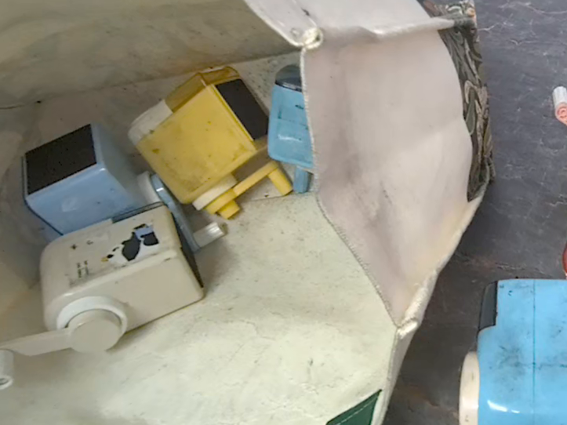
- What depth does the camera see pixel (182, 372) at?
a. 667 mm
b. 200 mm
c. 365 mm
- c
- what is distance of pixel (13, 170) to the camera
a. 450 mm
b. 187 mm
c. 290 mm
- a
- What's the distance from my viewpoint to pixel (152, 125)?
a. 420 mm
b. 889 mm
- a
- Could you estimate how far pixel (232, 106) is from the camera?
a. 410 mm
b. 770 mm
c. 219 mm
d. 116 mm
- a
- How far is pixel (223, 112) from me, looking through this camera?
a. 406 mm
b. 708 mm
c. 1233 mm
d. 2149 mm
- a
- For my depth test, please say which of pixel (288, 159) and pixel (454, 401) is the farther object.
a. pixel (454, 401)
b. pixel (288, 159)
- b
